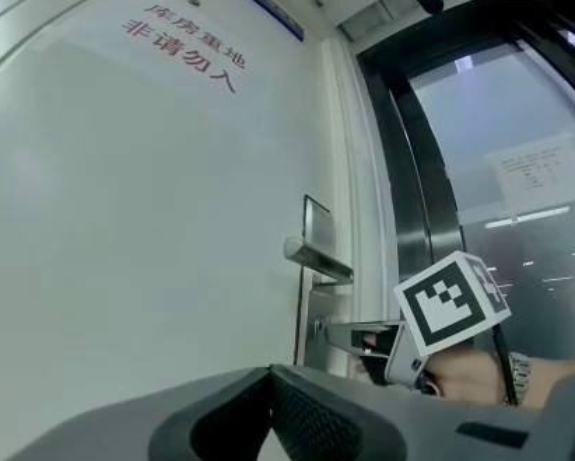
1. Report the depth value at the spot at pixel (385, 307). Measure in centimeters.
Around 36.0 centimeters
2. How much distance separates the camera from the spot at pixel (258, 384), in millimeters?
Around 80 millimeters
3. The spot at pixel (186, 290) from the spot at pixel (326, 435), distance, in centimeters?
Around 16.1 centimeters
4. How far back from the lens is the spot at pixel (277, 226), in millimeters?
Around 278 millimeters
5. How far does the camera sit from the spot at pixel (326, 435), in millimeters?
Around 56 millimeters
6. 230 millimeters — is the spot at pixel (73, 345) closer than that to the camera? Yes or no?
Yes
